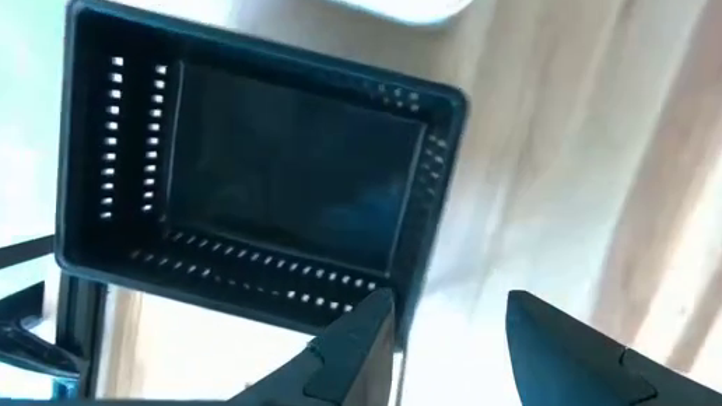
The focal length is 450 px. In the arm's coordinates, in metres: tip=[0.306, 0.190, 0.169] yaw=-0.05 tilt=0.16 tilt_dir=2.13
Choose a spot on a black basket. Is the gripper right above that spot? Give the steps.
Black basket: pixel (256, 151)
Spot straight below the gripper: (461, 201)
Error right in the picture ~ -0.115 m
Error up in the picture ~ 0.033 m
Picture right, in the arm's axes = (cos(yaw), sin(yaw)) = (cos(-0.05), sin(-0.05)) = (0.999, -0.050)
Picture up, in the arm's axes = (-sin(yaw), cos(yaw)) = (0.050, 0.999)
Move = error right * picture right + error up * picture up = -0.115 * (0.999, -0.050) + 0.033 * (0.050, 0.999) = (-0.113, 0.039) m
Target = tip + move = (0.306, 0.190) + (-0.113, 0.039) = (0.193, 0.229) m
Length of the move = sqrt((-0.113)**2 + 0.039**2) = 0.120 m
Lined up (within 0.02 m)? 0.120 >= 0.02, so no
